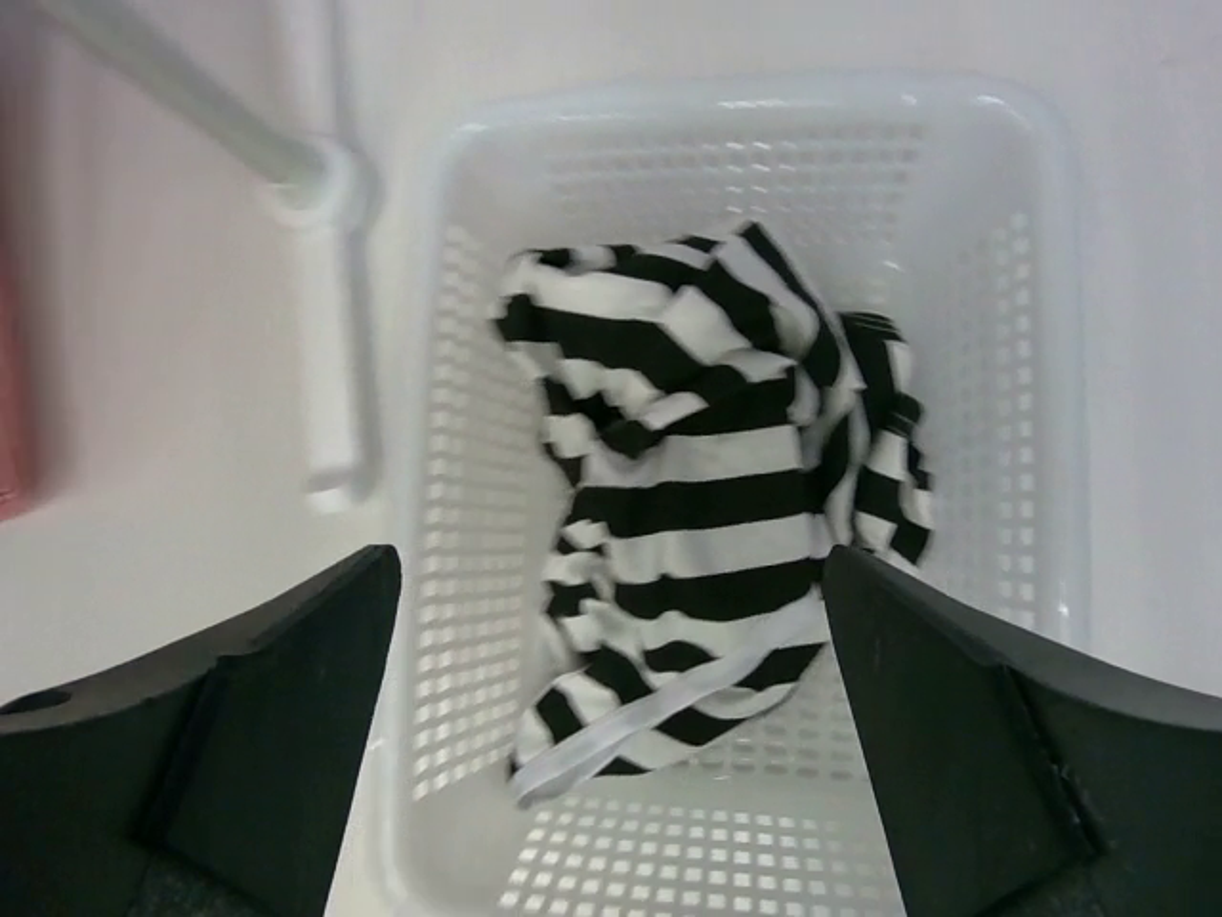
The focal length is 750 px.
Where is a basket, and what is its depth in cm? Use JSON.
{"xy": [919, 191], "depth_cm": 33.2}
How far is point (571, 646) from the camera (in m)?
0.375
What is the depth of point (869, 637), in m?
0.127
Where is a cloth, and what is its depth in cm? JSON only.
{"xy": [732, 421], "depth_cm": 30.0}
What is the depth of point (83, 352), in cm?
45.6
